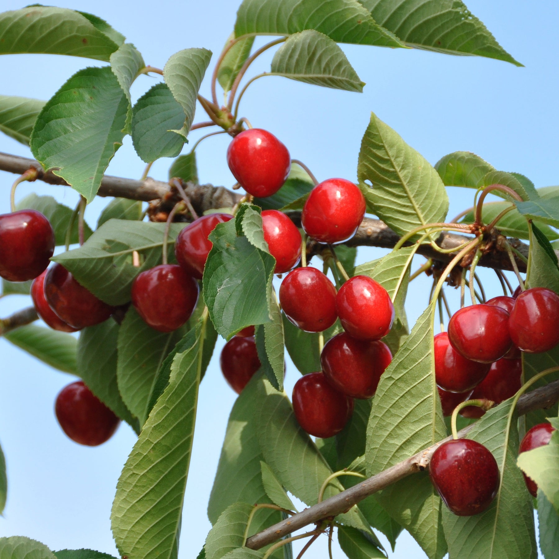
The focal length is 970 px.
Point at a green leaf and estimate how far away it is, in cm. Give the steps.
Pixel: (82, 129)
Opposite edges: (66, 181), (102, 67)
Size in the image = sqrt((102 - 66)^2 + (181 - 67)^2) = 120 px
Real size ≈ 4.3 cm
Depth = focal length * real size / size in the image = 970 * 4.3 / 120 = 34.8 cm
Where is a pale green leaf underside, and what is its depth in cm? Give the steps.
Pixel: (315, 62)
Opposite edges: (278, 49), (363, 83)
Size in the image = sqrt((363 - 278)^2 + (83 - 49)^2) = 92 px
Real size ≈ 3.4 cm
Depth = focal length * real size / size in the image = 970 * 3.4 / 92 = 35.8 cm
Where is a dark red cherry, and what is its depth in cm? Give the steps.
Pixel: (464, 476)
Opposite edges: (449, 440), (479, 512)
Size in the image = sqrt((479 - 449)^2 + (512 - 440)^2) = 78 px
Real size ≈ 2.3 cm
Depth = focal length * real size / size in the image = 970 * 2.3 / 78 = 28.6 cm
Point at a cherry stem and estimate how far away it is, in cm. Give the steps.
Pixel: (333, 478)
Opposite edges: (318, 492), (356, 472)
Size in the image = sqrt((356 - 318)^2 + (492 - 472)^2) = 43 px
Real size ≈ 1.5 cm
Depth = focal length * real size / size in the image = 970 * 1.5 / 43 = 33.8 cm
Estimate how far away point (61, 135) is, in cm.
34.3
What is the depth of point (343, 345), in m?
0.327
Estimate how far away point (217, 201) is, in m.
0.405
